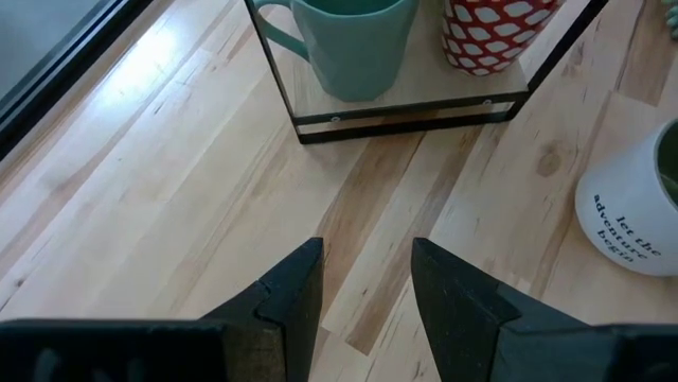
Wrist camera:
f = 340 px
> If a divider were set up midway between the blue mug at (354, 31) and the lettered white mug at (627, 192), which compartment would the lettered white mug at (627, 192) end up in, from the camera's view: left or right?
right
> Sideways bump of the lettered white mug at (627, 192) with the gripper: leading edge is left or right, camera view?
right
